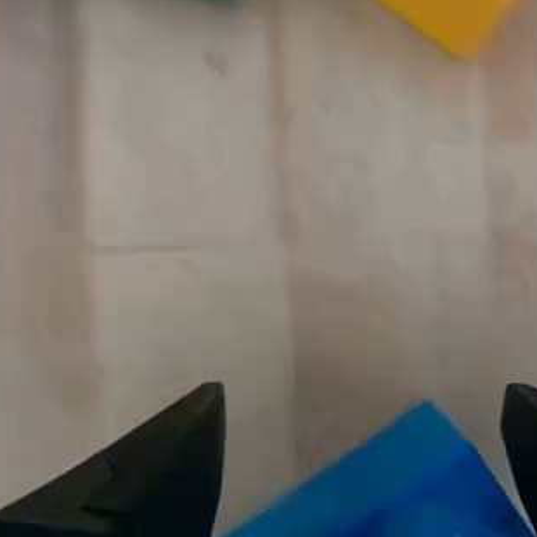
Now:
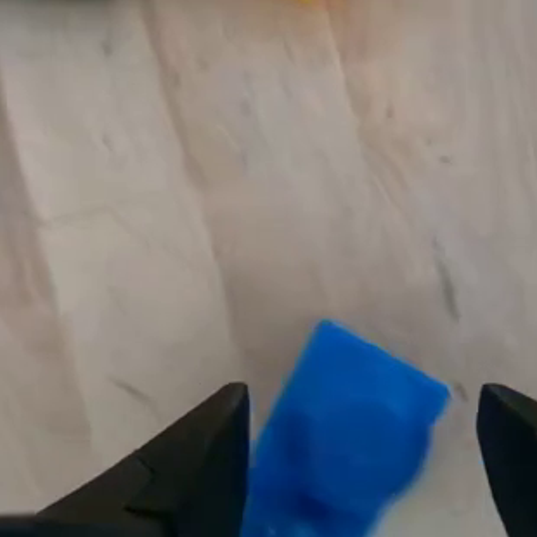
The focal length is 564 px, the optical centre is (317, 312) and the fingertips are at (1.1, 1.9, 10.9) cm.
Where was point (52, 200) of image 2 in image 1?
[115, 226]
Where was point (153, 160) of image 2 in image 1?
[242, 201]
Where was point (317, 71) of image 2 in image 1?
[454, 145]
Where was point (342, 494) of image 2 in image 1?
out of view
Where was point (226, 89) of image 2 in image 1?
[343, 140]
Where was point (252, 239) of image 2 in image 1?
[336, 318]
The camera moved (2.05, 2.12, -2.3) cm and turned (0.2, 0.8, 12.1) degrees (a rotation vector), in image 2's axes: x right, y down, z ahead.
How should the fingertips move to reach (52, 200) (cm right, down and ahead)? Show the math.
In image 1: (115, 226)
Lens distortion: small
Corrected for the turn = (115, 226) rotated by (-0.2, -0.8, -12.1) degrees = (93, 273)
Disparity in y = 273 - 200 = 73 px
Pixels from centre = 273 - 312 = -39 px
Depth = (focal length * move down - pixels from centre * move ahead) / disparity = (564 * 2.12 - (-39) * (-2.3)) / 73 = (1195.68 - 89.7) / 73 = 1105.98 / 73 = 15.2 cm
Right of the camera = (x - centre x) * depth / focal length = (52 - 317) * 15.2 / 564 = -7.1 cm
Down from the camera = (y - centre y) * depth / focal length = (200 - 312) * 15.2 / 564 = -3.0 cm
From the fingertips = (right, down, depth) - fingertips = (-7.1, -3.0, 15.2) - (1.1, 1.9, 10.9) = (-8.2, -4.9, 4.3) cm
Would the fingertips close on that exact spot? no
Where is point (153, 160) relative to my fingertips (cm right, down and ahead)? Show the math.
In image 1: (242, 201)
Lens distortion: small
Corrected for the turn = (242, 201) rotated by (-0.2, -0.8, -12.1) degrees = (213, 222)
Disparity in y = 222 - 160 = 62 px
Pixels from centre = 222 - 312 = -90 px
Depth = (focal length * move down - pixels from centre * move ahead) / disparity = (564 * 2.12 - (-90) * (-2.3)) / 62 = (1195.68 - 207) / 62 = 988.68 / 62 = 15.9 cm
Right of the camera = (x - centre x) * depth / focal length = (153 - 317) * 15.9 / 564 = -4.6 cm
Down from the camera = (y - centre y) * depth / focal length = (160 - 312) * 15.9 / 564 = -4.3 cm
From the fingertips = (right, down, depth) - fingertips = (-4.6, -4.3, 15.9) - (1.1, 1.9, 10.9) = (-5.7, -6.2, 5.0) cm
Would the fingertips close on that exact spot? no
